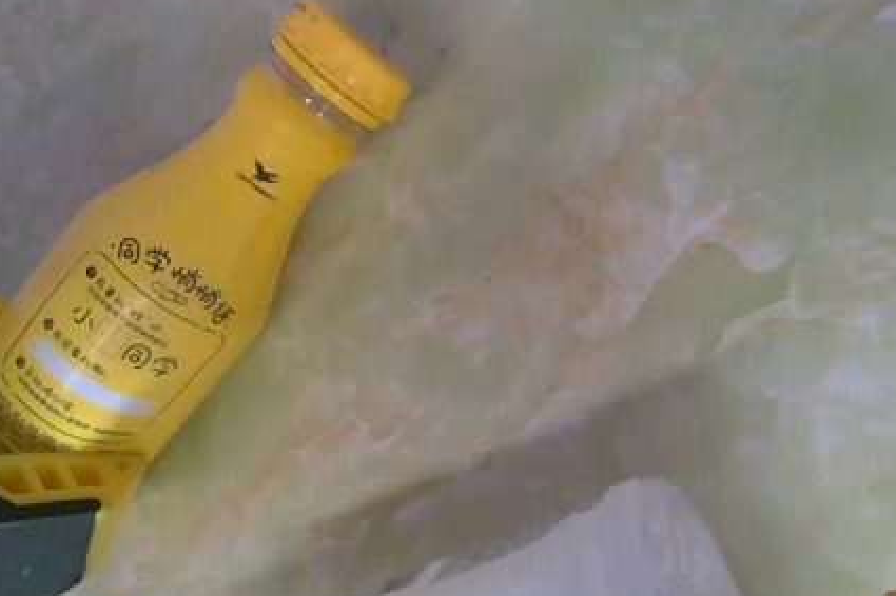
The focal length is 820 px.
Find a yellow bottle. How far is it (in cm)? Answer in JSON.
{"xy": [146, 298], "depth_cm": 23.6}
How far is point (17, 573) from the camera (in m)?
0.232
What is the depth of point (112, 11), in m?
0.345
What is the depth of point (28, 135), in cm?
35.6
